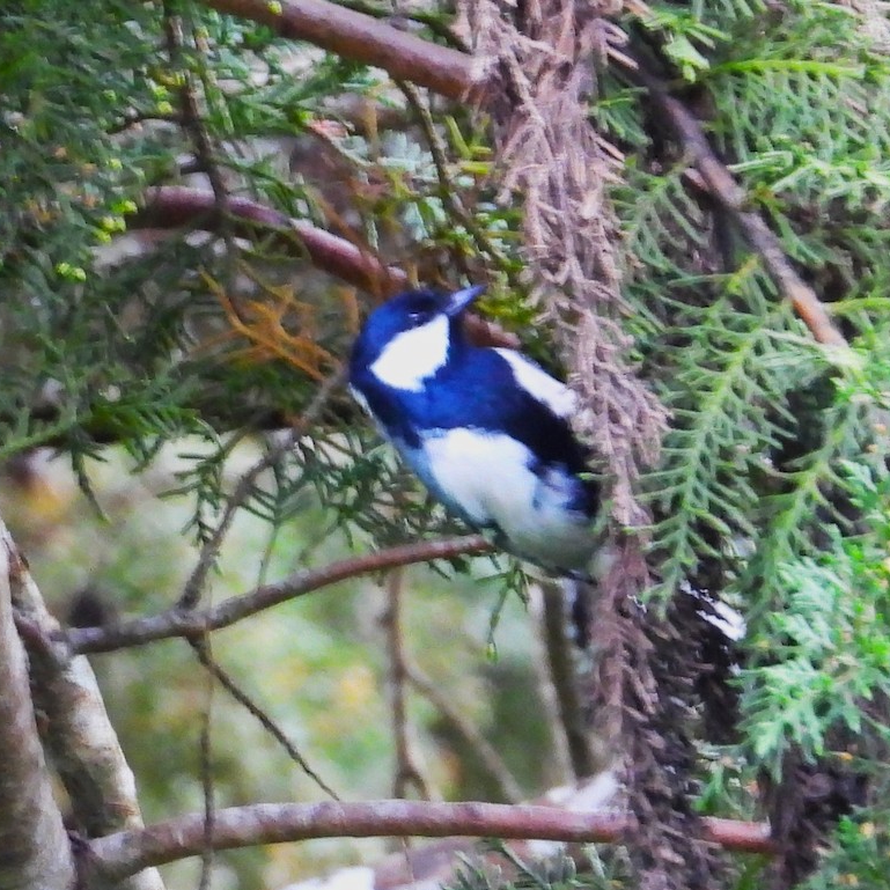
Q1. depth from camera for the surface at (155, 284)
A. 826 millimetres
B. 536 millimetres
A1. B

Q2. What's the camera depth reading for the thin twig seen at (383, 822)?
A. 474 millimetres
B. 798 millimetres
C. 1345 millimetres
D. 281 millimetres
A2. A

Q3. Is it the case that the bird seen at (493, 442) lies farther from the camera than the surface at (554, 174)?
A. Yes
B. No
A3. A

Q4. How far off is the surface at (624, 663) from whoever took this picture?
A. 704 millimetres
B. 383 millimetres
C. 209 millimetres
D. 114 millimetres
A4. B

